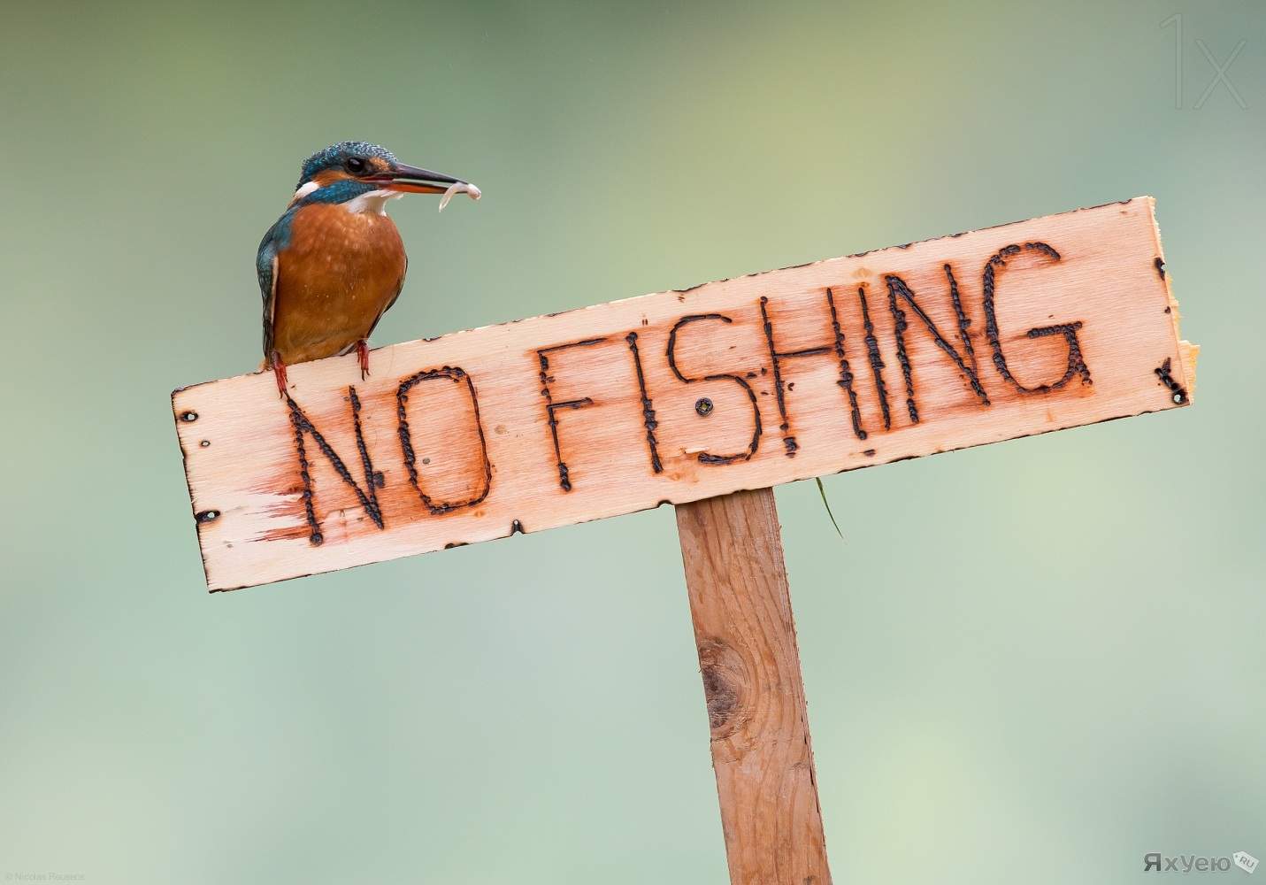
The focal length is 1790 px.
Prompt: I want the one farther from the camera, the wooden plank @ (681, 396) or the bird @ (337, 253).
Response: The bird

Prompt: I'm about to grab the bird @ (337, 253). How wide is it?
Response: ~6.1cm

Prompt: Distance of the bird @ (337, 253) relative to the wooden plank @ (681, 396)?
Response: ~19.7cm

